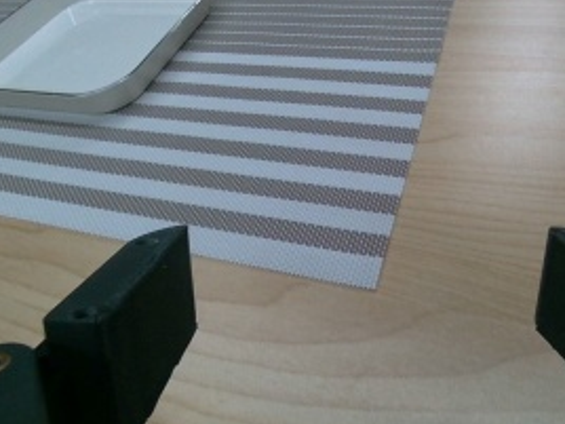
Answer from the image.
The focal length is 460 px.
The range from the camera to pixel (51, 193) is 9.9 inches.
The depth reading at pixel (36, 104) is 11.4 inches.
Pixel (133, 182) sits 9.6 inches from the camera.
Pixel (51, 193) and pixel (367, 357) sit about 7.3 inches from each other.
